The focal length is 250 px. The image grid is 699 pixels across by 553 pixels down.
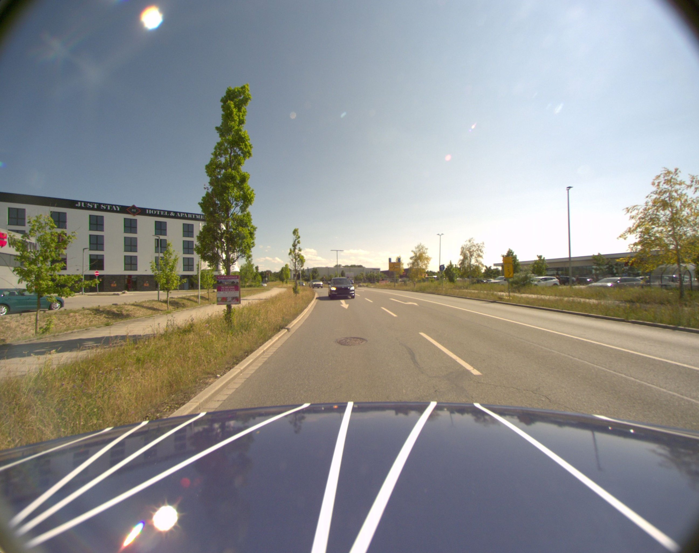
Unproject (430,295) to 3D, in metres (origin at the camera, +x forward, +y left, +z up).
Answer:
(21.78, -7.08, -1.47)

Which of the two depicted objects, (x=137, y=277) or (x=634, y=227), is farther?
(x=137, y=277)

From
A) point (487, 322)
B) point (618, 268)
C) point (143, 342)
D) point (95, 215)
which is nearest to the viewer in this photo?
point (143, 342)

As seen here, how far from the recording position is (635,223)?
1407 centimetres

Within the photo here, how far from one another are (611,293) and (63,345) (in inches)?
976

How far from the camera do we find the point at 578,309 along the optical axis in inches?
410

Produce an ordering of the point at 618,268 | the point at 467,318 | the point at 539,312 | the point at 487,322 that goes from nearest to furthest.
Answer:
the point at 487,322, the point at 467,318, the point at 539,312, the point at 618,268

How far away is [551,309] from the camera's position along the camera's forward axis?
11585 millimetres

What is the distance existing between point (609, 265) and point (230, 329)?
70.1m

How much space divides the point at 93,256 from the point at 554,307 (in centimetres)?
5849

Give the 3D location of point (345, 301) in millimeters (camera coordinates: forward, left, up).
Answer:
(17433, 385, -1571)

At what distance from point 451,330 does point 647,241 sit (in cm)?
1349

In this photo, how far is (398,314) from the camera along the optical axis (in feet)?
35.9

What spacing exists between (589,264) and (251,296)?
244ft

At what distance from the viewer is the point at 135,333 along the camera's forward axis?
7466 mm

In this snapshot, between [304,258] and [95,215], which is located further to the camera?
[95,215]

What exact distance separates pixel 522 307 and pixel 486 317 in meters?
4.34

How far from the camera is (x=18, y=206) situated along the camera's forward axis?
1398 inches

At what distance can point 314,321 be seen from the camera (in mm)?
9906

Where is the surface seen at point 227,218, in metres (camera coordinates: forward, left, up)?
(7.18, 3.61, 1.76)

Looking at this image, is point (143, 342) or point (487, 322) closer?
point (143, 342)

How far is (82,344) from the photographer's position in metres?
6.20

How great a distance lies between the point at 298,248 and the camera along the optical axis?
19.8 m
